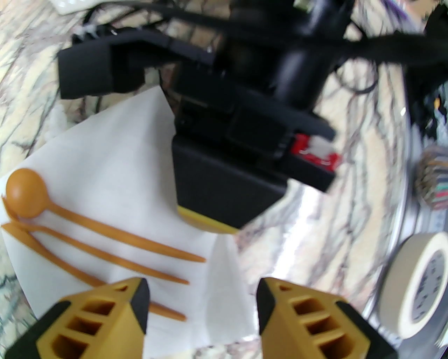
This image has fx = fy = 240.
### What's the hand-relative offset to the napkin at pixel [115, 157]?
left: 2.2 inches / up: 0.6 inches / forward: 3.7 inches

